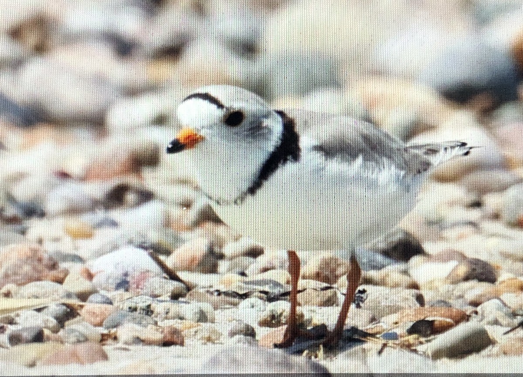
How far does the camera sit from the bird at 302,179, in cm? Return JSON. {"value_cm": 52.4}
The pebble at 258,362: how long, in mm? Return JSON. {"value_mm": 55}
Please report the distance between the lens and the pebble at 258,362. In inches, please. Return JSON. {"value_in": 19.3}
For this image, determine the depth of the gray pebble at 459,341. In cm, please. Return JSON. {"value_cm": 52.4}
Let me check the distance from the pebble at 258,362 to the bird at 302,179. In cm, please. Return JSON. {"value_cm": 9.3}
